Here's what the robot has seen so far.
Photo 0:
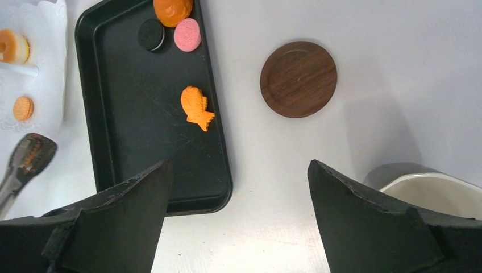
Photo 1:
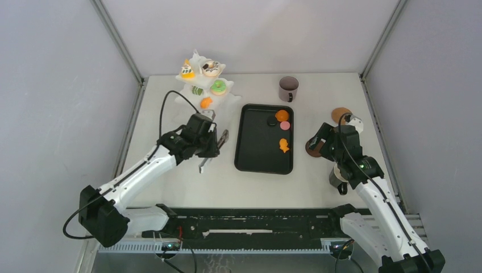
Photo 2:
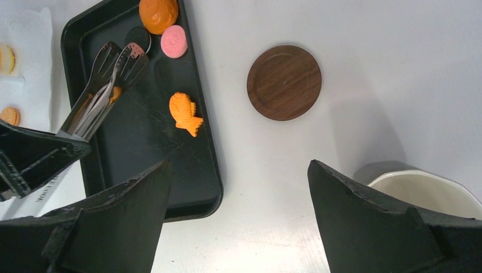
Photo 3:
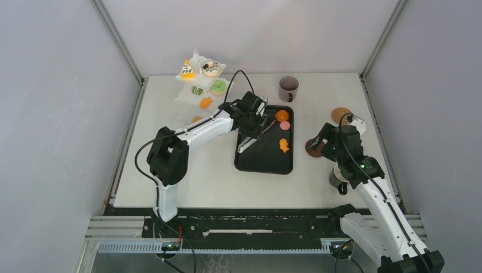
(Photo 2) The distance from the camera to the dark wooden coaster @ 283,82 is 29 cm.
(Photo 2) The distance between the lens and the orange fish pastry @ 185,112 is 33 cm.
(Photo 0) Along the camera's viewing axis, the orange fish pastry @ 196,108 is 33 cm out.
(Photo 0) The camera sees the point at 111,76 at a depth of 41 cm.
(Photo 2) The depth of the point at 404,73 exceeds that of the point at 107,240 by 17 cm.
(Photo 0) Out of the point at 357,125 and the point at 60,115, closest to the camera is the point at 357,125.
